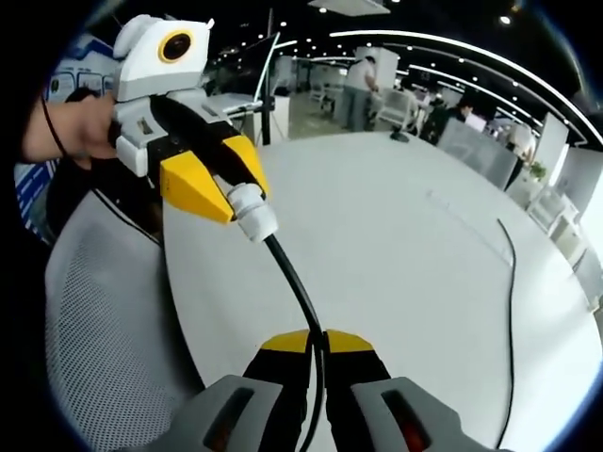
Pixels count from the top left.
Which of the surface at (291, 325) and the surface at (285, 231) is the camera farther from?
Comparing the surface at (291, 325) with the surface at (285, 231), the object at greater depth is the surface at (285, 231).
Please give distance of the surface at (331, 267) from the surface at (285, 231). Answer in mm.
The actual distance between the surface at (331, 267) and the surface at (285, 231) is close to 97mm.
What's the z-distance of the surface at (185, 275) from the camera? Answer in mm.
From the lens, the surface at (185, 275) is about 241mm away.
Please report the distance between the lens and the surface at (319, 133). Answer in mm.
From the viewpoint of this photo, the surface at (319, 133) is 2988mm away.
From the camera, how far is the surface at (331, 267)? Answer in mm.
From the viewpoint of this photo, the surface at (331, 267) is 273mm away.
